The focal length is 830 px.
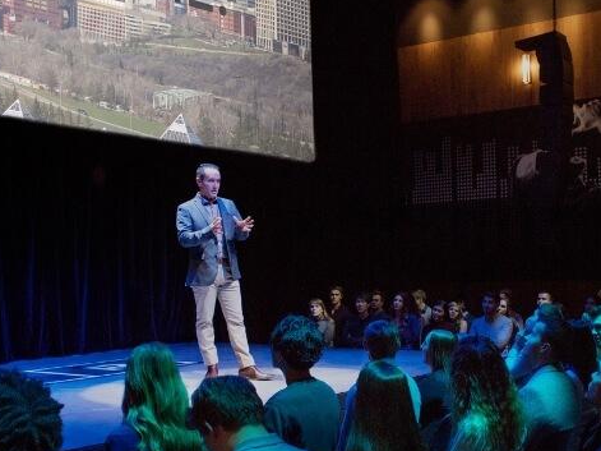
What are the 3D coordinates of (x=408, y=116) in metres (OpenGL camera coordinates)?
(1.56, 1.55, -11.93)

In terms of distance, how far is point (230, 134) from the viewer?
7.63 metres

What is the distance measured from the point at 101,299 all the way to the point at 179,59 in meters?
3.98

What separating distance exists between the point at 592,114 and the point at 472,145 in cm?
157

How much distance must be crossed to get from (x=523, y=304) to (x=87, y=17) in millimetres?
6515

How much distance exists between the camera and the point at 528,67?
10.8 metres

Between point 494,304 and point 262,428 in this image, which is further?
point 494,304

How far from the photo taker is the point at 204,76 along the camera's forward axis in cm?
727

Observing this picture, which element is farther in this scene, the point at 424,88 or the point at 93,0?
the point at 424,88

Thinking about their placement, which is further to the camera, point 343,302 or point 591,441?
point 343,302

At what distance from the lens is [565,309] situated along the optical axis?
9.93 metres

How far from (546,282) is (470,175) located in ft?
5.70

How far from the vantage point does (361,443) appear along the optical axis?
7.86 ft

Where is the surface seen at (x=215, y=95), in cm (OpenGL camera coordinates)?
(-75, 114, -739)

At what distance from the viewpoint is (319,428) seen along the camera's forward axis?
9.88 ft

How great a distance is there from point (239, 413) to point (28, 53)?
15.7 ft

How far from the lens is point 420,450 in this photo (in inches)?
94.0

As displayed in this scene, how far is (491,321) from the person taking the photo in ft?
24.8

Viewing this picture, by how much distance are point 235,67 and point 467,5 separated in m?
5.20

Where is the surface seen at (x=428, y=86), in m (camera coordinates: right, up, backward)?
(1.81, 1.97, -11.81)

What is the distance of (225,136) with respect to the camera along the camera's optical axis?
298 inches

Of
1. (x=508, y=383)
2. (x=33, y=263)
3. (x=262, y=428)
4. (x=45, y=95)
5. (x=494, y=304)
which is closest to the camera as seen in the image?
(x=262, y=428)

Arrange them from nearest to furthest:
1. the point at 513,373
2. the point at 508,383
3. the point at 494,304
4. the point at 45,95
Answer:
the point at 508,383 → the point at 513,373 → the point at 45,95 → the point at 494,304
